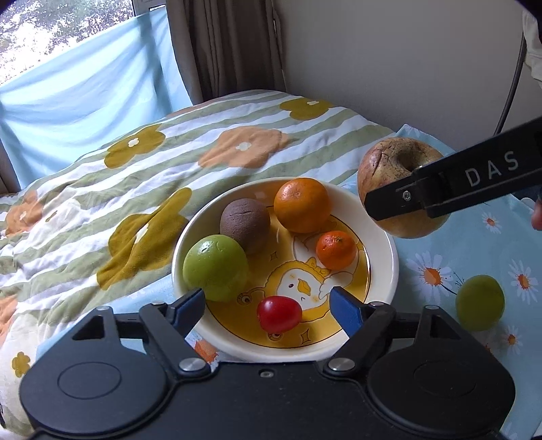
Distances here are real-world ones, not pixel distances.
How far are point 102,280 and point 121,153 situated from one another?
564mm

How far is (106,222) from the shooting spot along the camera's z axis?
0.591 m

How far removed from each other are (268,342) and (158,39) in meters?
1.456

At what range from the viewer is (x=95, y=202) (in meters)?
0.648

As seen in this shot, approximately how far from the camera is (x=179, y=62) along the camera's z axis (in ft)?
3.312

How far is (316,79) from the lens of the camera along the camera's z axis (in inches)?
41.41

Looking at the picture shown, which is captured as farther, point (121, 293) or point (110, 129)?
point (110, 129)

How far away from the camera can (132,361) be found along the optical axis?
2.24 inches

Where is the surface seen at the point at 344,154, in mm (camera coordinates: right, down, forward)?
(211, -220, 644)

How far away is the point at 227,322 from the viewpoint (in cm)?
19.8

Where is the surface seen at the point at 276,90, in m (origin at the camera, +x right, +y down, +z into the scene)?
(0.057, -0.822, 1.267)

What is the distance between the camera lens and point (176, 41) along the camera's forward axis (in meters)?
0.906

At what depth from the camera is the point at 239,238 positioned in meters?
0.224

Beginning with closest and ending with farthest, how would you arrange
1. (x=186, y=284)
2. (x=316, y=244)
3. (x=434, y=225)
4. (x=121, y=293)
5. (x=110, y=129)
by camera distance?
(x=434, y=225), (x=186, y=284), (x=316, y=244), (x=121, y=293), (x=110, y=129)

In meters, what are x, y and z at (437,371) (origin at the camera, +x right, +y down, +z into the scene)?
(0.047, 0.037, 0.050)

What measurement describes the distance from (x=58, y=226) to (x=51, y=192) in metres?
0.232

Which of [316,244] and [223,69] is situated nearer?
[316,244]

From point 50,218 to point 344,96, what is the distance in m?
1.280

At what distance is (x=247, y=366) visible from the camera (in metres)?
0.063

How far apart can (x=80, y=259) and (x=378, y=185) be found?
26.02 inches

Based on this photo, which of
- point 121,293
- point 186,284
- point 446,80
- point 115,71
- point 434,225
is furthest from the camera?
point 115,71

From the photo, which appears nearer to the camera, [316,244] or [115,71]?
[316,244]

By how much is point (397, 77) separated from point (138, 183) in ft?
3.182
